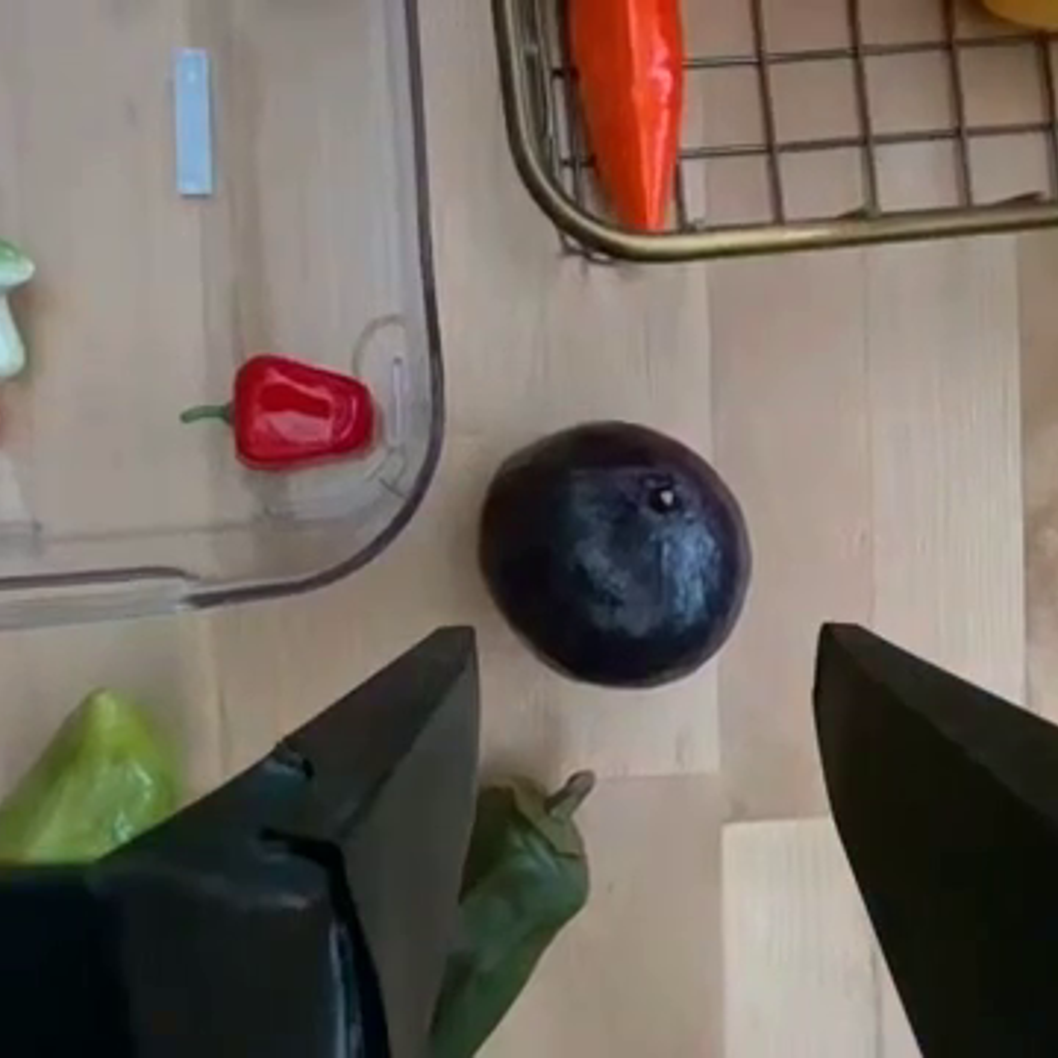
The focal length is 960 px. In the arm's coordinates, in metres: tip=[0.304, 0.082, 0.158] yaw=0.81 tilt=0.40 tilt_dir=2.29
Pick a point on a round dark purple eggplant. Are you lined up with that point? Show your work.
Round dark purple eggplant: at (615, 551)
Where the gripper would land: (574, 630)
Gap right in the picture ≈ 0.009 m
Gap up in the picture ≈ 0.018 m
Picture right, in the arm's axes = (cos(yaw), sin(yaw)) = (cos(0.81), sin(0.81)) = (0.689, 0.724)
Picture up, in the arm's axes = (-sin(yaw), cos(yaw)) = (-0.724, 0.689)
Move = gap right * picture right + gap up * picture up = 0.009 * (0.689, 0.724) + 0.018 * (-0.724, 0.689) = (-0.007, 0.019) m
Target = tip + move = (0.304, 0.082) + (-0.007, 0.019) = (0.297, 0.101) m
Distance to move = sqrt((-0.007)^2 + 0.019^2) = 0.02025 m
Lined up (within 0.02 m)? 0.02025 >= 0.02, so no
